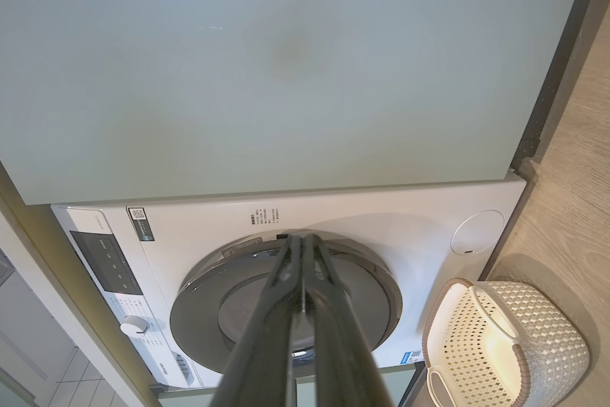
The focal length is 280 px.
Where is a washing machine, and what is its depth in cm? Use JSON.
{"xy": [177, 254], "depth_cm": 48.1}
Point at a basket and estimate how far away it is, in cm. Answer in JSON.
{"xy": [489, 369], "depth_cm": 61.4}
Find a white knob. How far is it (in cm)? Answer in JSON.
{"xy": [134, 326], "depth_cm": 56.5}
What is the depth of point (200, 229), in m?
0.456
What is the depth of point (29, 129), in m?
0.342
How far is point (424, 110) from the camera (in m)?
0.398
